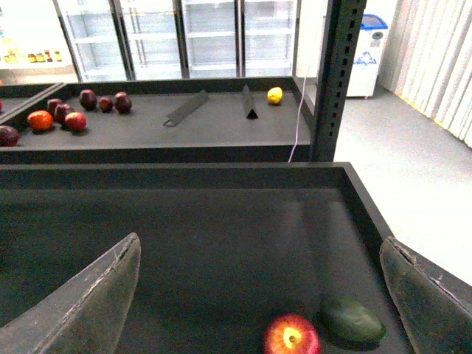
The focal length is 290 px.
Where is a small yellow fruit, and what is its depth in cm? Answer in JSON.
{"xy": [274, 95], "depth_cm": 131.9}
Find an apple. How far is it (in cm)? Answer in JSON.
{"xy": [293, 335], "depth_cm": 40.6}
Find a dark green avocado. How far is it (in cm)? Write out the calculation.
Location: (353, 319)
Edge pixels: (338, 337), (361, 305)
Span in the image = √((361 - 338)² + (337 - 305)²) = 39 px
Real span ≈ 6.2 cm
Depth = focal length × real span / span in the image = 290 × 6.2 / 39 = 46.1 cm
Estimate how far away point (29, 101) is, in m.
1.270
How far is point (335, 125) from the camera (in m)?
0.746
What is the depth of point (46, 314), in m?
0.064
